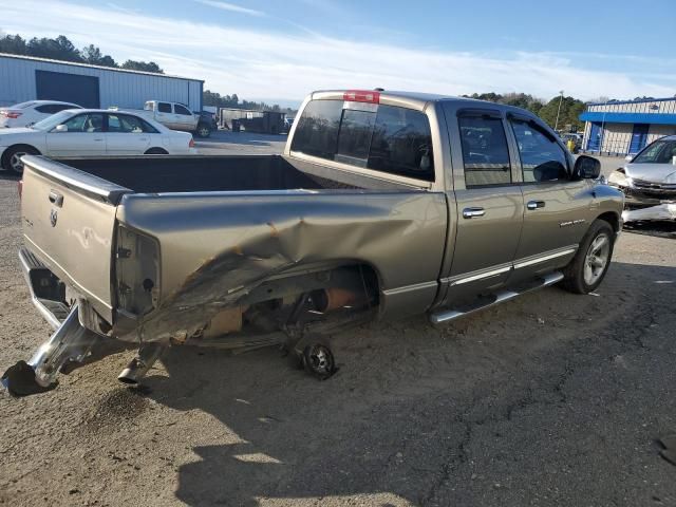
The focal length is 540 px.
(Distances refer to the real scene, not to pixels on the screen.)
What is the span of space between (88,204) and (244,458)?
158cm

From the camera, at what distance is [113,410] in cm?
327

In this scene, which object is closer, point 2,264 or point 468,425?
point 468,425

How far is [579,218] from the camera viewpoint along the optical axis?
5.30 m

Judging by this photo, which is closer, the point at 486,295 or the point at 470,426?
the point at 470,426

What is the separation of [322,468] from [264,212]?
55.4 inches

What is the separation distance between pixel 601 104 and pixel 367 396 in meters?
46.9

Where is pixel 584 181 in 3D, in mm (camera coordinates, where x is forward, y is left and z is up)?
(5363, -2461, 722)

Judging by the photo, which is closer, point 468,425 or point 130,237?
point 130,237

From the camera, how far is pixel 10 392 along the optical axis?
282 centimetres

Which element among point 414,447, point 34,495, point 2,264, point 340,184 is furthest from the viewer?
point 2,264

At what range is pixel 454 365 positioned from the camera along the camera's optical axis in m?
4.12

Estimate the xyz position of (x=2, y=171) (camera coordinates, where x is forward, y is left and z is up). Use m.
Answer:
(12.21, 7.62, 1.86)

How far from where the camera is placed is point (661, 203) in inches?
386

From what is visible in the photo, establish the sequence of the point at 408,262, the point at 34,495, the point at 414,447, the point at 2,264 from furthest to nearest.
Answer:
the point at 2,264
the point at 408,262
the point at 414,447
the point at 34,495

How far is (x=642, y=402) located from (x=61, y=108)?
62.2 feet

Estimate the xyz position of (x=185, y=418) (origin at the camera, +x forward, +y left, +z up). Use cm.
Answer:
(324, 92, -100)

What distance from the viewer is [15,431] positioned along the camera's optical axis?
301 cm

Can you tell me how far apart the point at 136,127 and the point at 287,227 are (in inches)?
413

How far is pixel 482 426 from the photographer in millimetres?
3334

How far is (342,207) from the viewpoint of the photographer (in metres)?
3.25

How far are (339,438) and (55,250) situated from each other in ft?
6.63

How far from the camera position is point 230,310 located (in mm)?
3199
